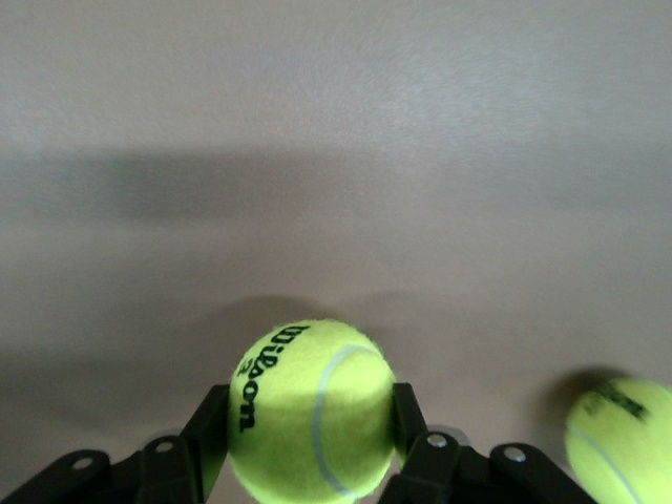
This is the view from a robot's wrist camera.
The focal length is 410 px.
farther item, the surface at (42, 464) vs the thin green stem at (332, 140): Not in frame.
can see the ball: Yes.
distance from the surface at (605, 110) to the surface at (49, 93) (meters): 0.238
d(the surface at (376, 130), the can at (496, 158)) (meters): No can in view.
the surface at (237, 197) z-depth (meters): 0.181
